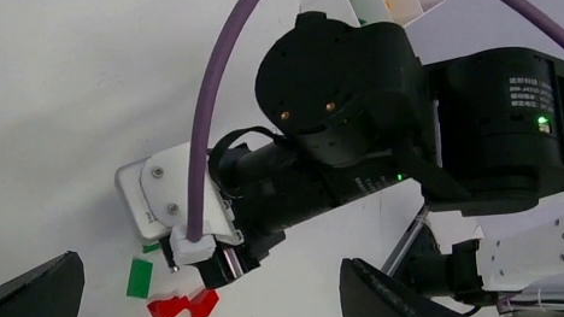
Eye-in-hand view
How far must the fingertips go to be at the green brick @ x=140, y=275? 267 millimetres
